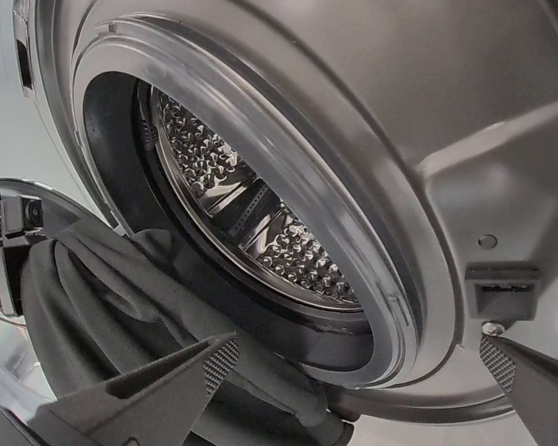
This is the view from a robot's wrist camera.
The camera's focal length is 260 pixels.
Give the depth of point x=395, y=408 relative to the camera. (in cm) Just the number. 17.5
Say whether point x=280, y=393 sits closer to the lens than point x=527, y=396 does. No.
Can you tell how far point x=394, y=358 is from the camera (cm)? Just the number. 10.9
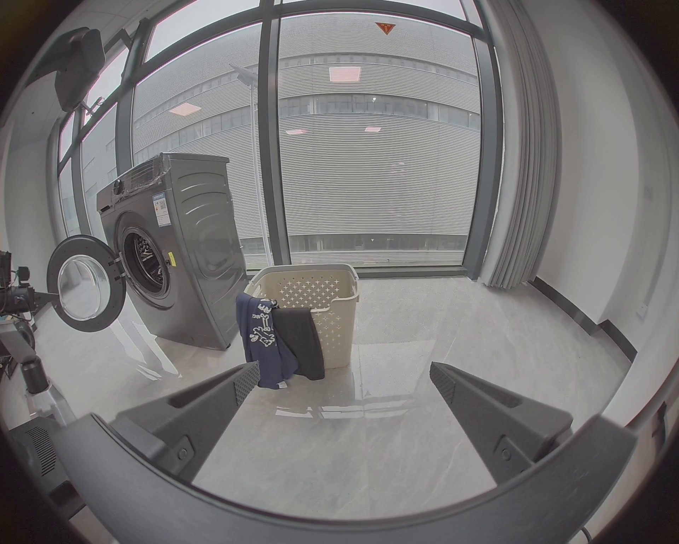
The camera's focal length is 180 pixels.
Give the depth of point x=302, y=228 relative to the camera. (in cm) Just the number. 128.3
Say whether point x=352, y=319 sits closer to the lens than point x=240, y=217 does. Yes.
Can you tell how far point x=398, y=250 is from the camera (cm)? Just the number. 136.5
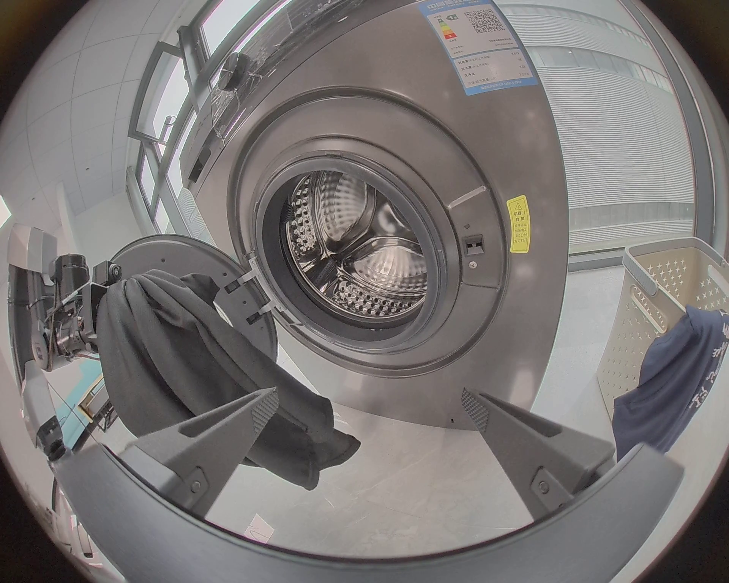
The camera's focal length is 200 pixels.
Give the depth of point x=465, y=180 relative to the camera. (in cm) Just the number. 15.4
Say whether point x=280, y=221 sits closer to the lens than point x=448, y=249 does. No.
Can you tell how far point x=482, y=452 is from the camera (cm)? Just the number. 33.1
